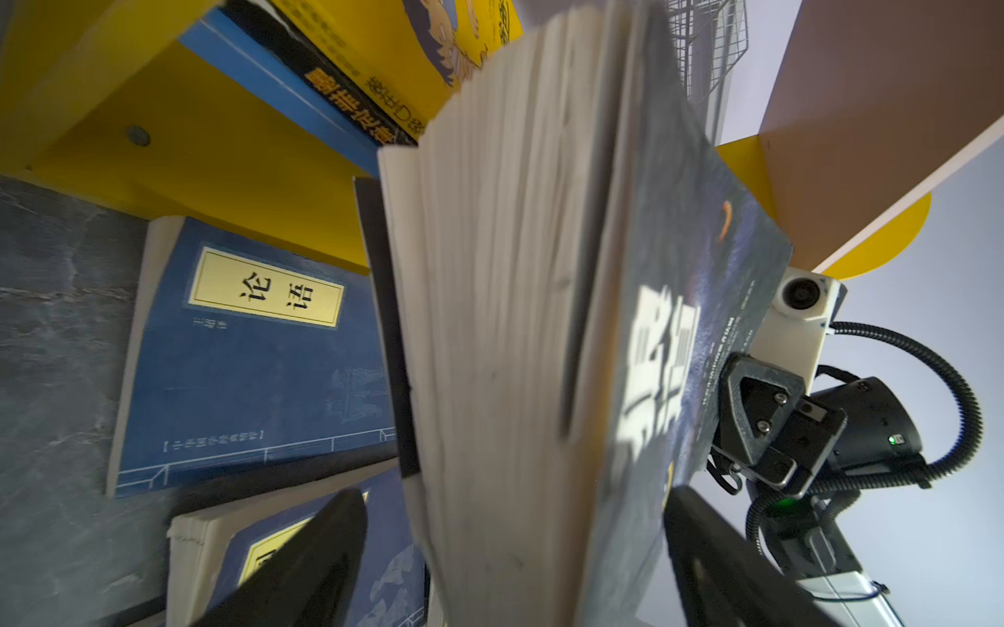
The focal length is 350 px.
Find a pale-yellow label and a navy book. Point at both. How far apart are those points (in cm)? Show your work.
Pale-yellow label: pixel (235, 283), depth ≈ 20.8 cm
Navy book: pixel (255, 377), depth ≈ 21.8 cm
Difference across the image ≈ 5.4 cm
Depth difference = 21.8 - 20.8 = 1.0 cm
Total distance = √(difference across the image² + depth difference²) = √(5.4² + 1.0²) = 5.5 cm
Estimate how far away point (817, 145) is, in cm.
32.1
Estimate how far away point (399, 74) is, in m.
0.13
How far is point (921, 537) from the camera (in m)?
0.62
